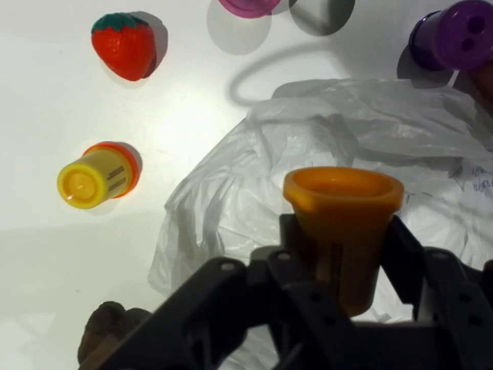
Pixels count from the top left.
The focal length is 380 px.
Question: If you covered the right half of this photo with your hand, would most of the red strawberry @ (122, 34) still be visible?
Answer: yes

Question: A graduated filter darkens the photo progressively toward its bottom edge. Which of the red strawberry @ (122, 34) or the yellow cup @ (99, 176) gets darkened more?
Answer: the yellow cup

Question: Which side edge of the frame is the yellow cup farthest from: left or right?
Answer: right

